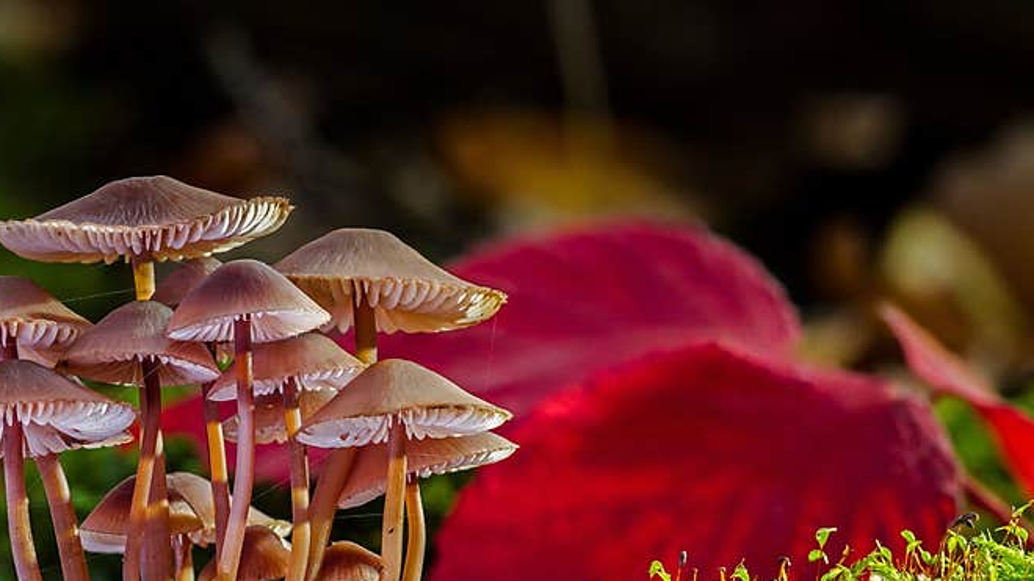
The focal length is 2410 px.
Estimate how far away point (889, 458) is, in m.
0.270
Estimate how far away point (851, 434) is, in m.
0.273
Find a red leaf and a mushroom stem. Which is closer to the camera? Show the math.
Red leaf: pixel (589, 310), depth ≈ 30.5 cm
Mushroom stem: pixel (235, 530), depth ≈ 24.0 cm
Compare the depths: 24.0 < 30.5
Closer to the camera: mushroom stem
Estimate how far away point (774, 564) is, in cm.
26.5
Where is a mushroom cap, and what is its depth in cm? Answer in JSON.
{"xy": [141, 223], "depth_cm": 22.6}
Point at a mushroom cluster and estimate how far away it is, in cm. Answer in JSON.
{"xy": [187, 509], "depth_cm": 25.1}
